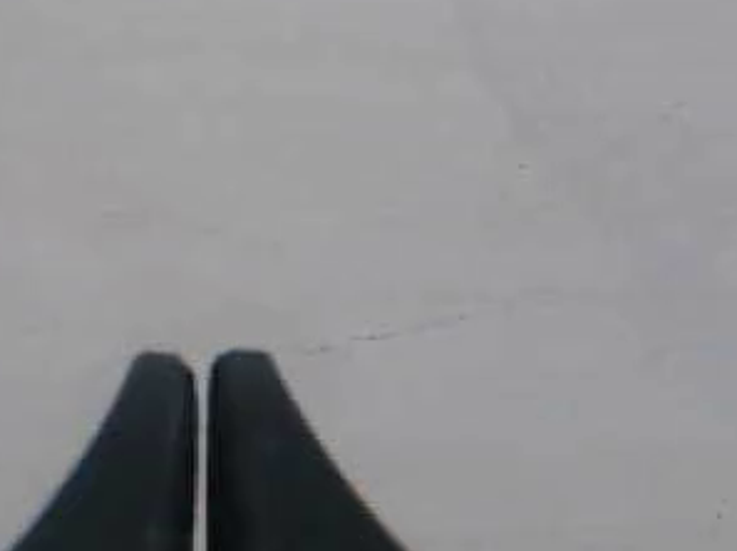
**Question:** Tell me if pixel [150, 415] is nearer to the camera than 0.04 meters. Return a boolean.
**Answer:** False

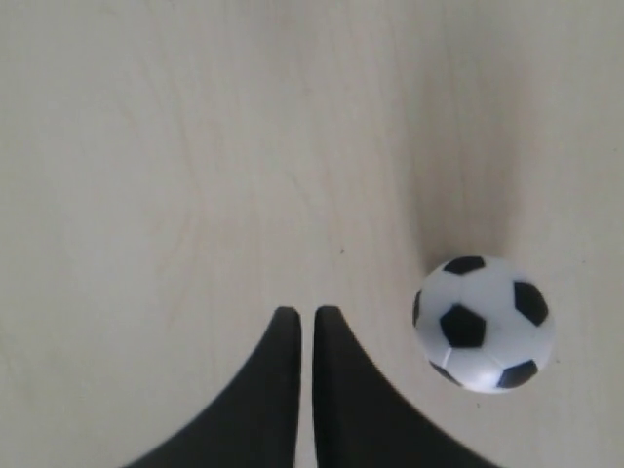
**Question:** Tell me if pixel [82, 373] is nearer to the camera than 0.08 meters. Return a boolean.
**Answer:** False

